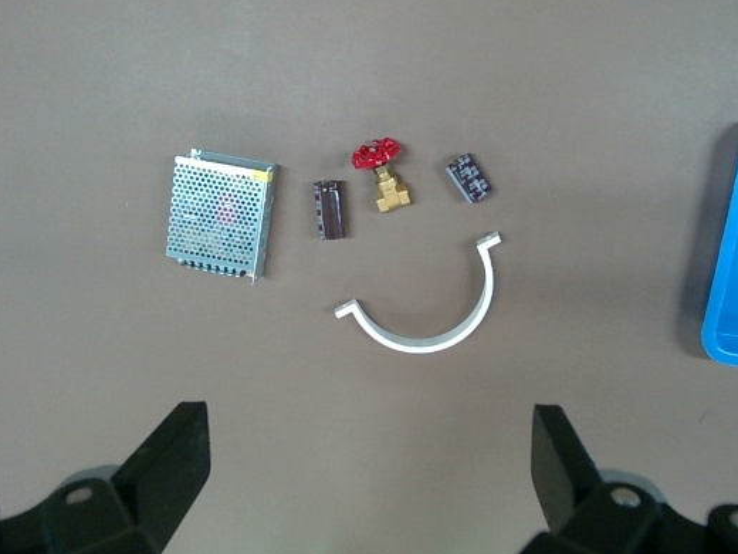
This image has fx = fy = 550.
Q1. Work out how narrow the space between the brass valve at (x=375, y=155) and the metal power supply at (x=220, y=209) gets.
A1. approximately 0.080 m

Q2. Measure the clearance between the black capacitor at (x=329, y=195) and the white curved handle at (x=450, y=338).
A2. approximately 0.071 m

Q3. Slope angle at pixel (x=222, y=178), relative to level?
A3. approximately 6 deg

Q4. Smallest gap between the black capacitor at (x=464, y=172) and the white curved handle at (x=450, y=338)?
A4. approximately 0.038 m

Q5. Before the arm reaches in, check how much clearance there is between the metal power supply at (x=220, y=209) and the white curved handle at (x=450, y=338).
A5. approximately 0.091 m

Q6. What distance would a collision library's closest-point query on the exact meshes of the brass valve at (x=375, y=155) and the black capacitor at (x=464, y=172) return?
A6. approximately 0.045 m

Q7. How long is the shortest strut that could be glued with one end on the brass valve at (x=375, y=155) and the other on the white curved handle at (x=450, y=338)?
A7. approximately 0.077 m

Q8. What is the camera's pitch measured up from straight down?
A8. approximately 17 deg

